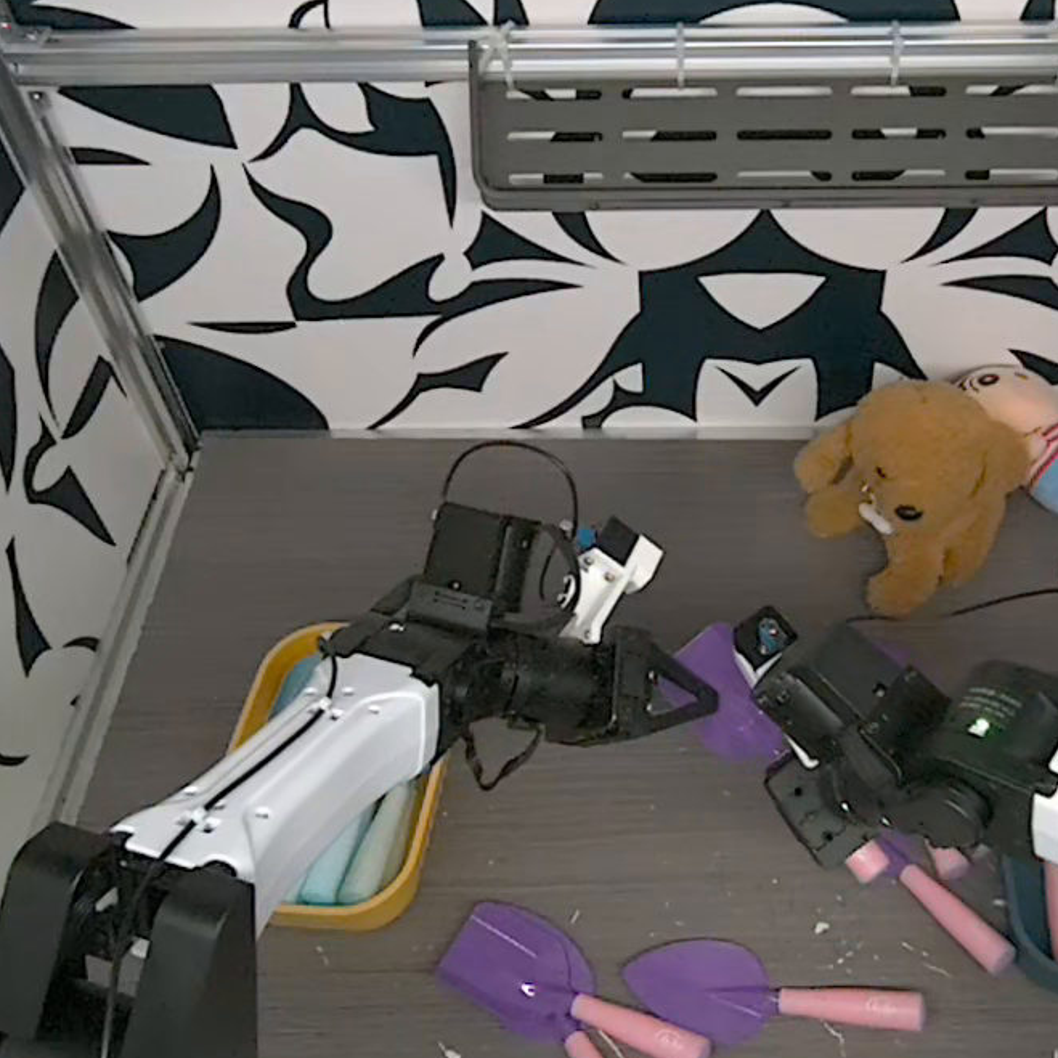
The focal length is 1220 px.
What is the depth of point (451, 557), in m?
0.722
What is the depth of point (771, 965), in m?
0.894
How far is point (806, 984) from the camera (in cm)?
87.6
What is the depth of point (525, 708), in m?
0.749
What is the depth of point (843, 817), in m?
0.692
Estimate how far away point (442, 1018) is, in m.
0.867
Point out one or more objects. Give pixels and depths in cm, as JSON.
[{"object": "brown plush dog", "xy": [925, 472], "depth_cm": 97.0}]
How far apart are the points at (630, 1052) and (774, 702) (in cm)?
37.2
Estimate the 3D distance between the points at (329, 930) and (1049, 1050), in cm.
52.5
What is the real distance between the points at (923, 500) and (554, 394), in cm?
43.7
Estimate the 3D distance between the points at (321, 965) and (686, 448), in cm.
61.7
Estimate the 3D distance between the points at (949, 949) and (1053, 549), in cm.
40.7
